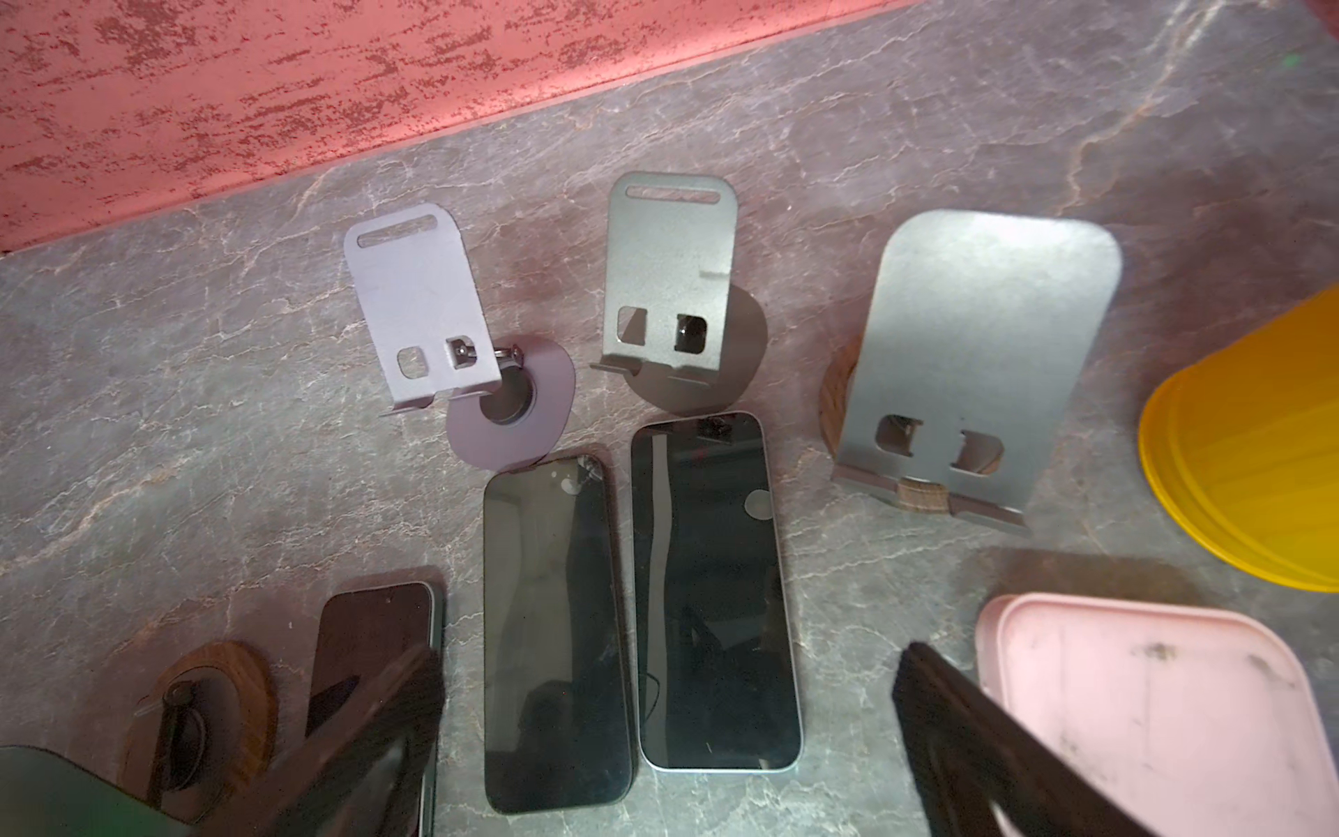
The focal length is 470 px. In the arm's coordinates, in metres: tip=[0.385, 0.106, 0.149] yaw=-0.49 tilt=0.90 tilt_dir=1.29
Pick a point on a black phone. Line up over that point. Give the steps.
Black phone: pixel (379, 620)
Spot straight below the gripper: (731, 646)
Gap right in the picture ~ -0.183 m
Gap up in the picture ~ 0.011 m
Picture right, in the arm's axes = (cos(yaw), sin(yaw)) = (cos(-0.49), sin(-0.49)) = (0.882, -0.471)
Picture up, in the arm's axes = (-sin(yaw), cos(yaw)) = (0.471, 0.882)
Move = gap right * picture right + gap up * picture up = -0.183 * (0.882, -0.471) + 0.011 * (0.471, 0.882) = (-0.156, 0.096) m
Target = tip + move = (0.385, 0.106) + (-0.156, 0.096) = (0.229, 0.202) m
Length of the move = sqrt((-0.156)**2 + 0.096**2) = 0.183 m
Lined up to begin with (within 0.02 m)? 0.183 >= 0.02, so no
